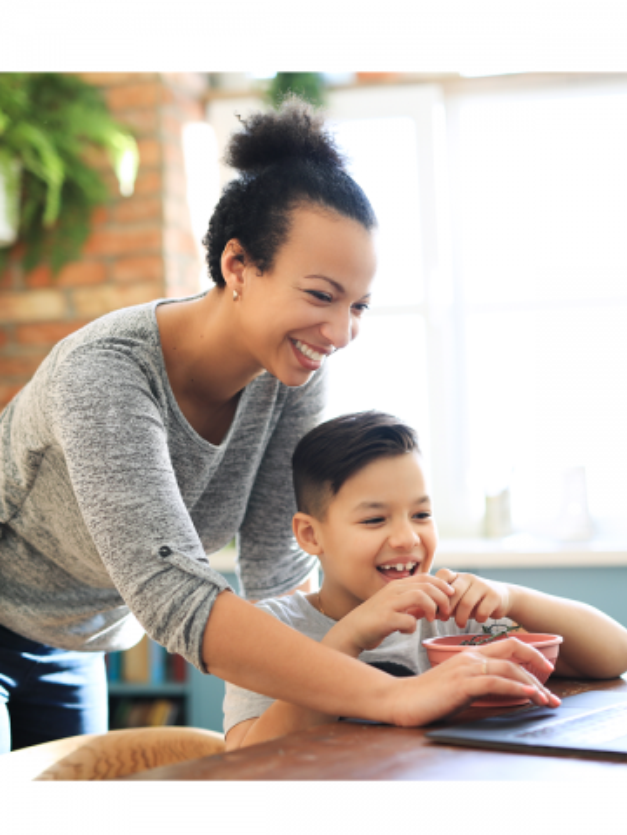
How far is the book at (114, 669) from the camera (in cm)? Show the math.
Edges: (114, 651), (114, 682)
Real span ≈ 9.9 cm
Span in the image = 682 - 651 = 31 px
Focal length ≈ 900 px
Depth = focal length * real span / span in the image = 900 * 9.9 / 31 = 287.4 cm
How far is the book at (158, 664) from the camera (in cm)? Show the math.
Edges: (155, 641), (155, 684)
Real span ≈ 13.6 cm
Span in the image = 684 - 641 = 43 px
Depth = focal length * real span / span in the image = 900 * 13.6 / 43 = 284.7 cm
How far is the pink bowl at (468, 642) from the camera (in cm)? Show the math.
Edges: (423, 645), (562, 637)
Real span ≈ 14.5 cm
Span in the image = sqrt((562 - 423)^2 + (645 - 637)^2) = 139 px
Depth = focal length * real span / span in the image = 900 * 14.5 / 139 = 93.9 cm
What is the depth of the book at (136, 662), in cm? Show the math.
Edges: (145, 635), (145, 683)
Real span ≈ 15.2 cm
Span in the image = 683 - 635 = 48 px
Depth = focal length * real span / span in the image = 900 * 15.2 / 48 = 285.0 cm
